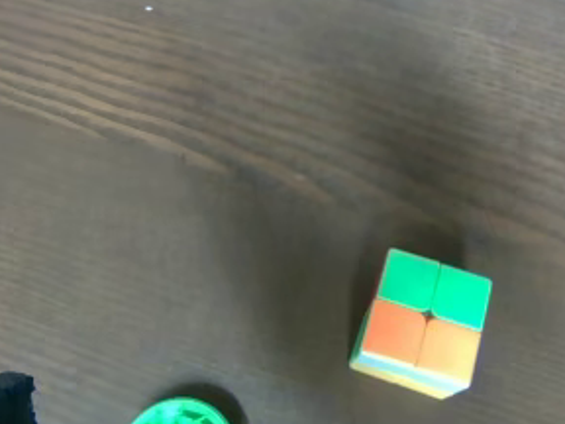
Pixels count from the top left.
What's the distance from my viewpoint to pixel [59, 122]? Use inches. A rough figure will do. About 15in
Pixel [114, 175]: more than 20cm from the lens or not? Yes
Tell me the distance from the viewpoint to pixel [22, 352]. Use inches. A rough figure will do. About 13in
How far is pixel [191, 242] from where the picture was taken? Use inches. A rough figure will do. About 13in
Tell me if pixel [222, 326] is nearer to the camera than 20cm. No
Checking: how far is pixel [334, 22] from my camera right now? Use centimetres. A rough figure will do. About 39cm
